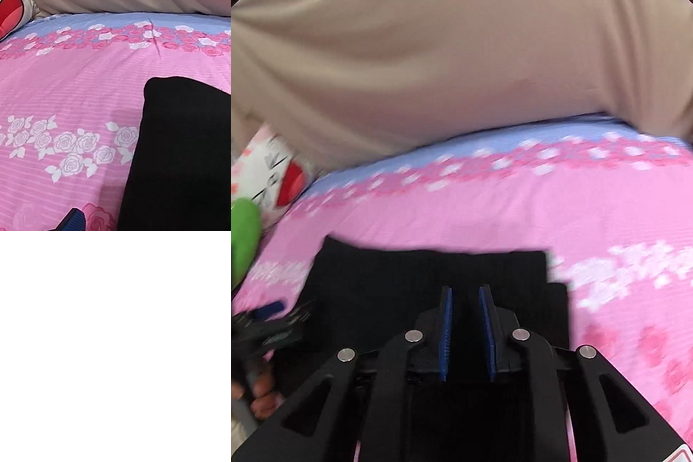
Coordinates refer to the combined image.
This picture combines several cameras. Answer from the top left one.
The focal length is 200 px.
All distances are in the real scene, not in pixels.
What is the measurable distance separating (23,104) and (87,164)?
0.505 ft

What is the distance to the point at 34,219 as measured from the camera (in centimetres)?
15.1

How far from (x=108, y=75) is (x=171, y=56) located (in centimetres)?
10.0

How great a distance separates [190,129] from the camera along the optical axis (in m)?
0.132

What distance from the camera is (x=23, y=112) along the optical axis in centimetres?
26.1

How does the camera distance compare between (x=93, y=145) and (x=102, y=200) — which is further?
(x=93, y=145)

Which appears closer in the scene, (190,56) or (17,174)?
(17,174)

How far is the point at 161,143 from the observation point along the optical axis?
13.3 cm

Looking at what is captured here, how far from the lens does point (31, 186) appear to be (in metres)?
0.175

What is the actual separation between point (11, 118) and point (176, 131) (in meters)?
0.224

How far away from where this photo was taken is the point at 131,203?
0.114m

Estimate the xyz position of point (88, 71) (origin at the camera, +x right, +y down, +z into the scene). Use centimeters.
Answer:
(-4.2, -6.6, 30.1)

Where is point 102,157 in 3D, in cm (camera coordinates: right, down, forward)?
(-1.3, 3.8, 18.4)

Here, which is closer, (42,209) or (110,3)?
(42,209)

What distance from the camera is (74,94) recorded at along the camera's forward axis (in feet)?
0.860

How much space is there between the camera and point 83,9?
53.6cm

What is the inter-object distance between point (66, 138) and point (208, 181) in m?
0.148
